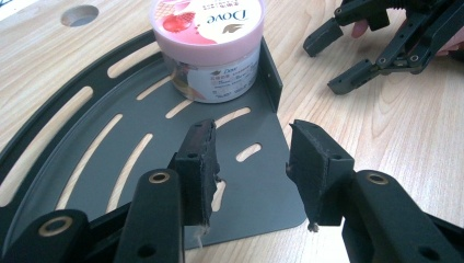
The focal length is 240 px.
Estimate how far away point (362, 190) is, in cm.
6.6
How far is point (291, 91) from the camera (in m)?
0.243
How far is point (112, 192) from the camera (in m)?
0.190
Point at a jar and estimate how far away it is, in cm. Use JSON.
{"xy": [208, 30], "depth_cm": 18.4}
